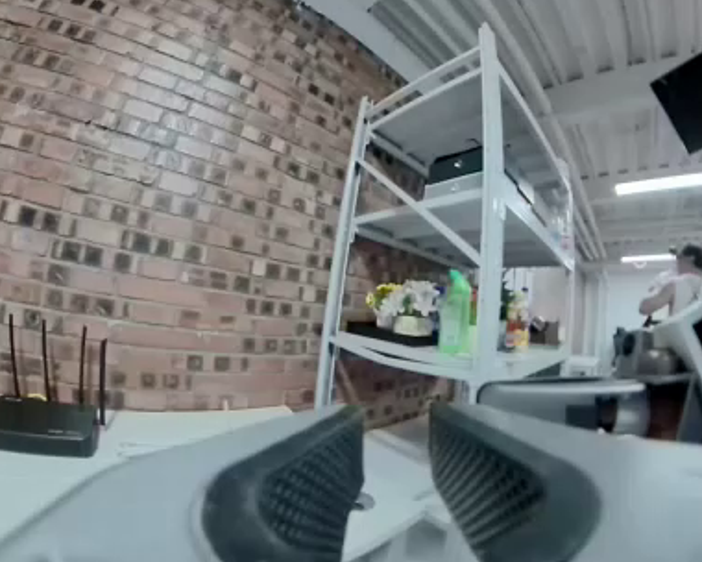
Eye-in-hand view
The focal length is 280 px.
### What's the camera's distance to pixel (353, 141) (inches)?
40.0 in

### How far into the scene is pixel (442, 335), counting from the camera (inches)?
28.2 in

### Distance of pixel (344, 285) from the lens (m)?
1.048 m

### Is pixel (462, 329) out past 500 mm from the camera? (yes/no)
yes

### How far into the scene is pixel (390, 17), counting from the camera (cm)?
118.8 cm

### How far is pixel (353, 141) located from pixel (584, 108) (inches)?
69.5 in

